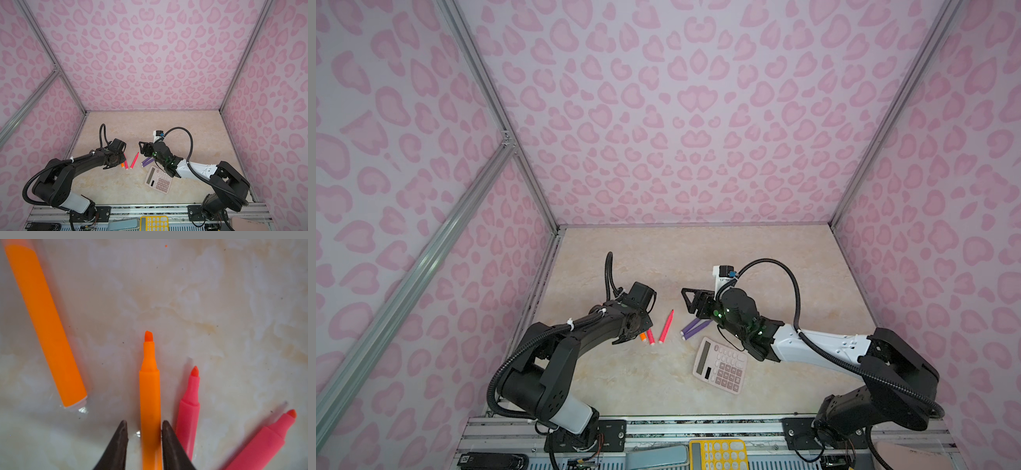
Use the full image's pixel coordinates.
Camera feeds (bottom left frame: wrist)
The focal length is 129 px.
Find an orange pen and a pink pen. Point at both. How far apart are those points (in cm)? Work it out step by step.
Orange pen: at (149, 398), depth ≈ 8.6 cm
Pink pen: at (188, 419), depth ≈ 9.6 cm
Gap across the image ≈ 3.5 cm
Depth gap = 9.6 − 8.6 = 1.0 cm
Straight-line distance = √(gap across the image² + depth gap²) = √(3.5² + 1.0²) = 3.6 cm
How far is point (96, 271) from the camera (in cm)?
9.1
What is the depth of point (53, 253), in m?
0.09
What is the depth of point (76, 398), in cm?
8.4
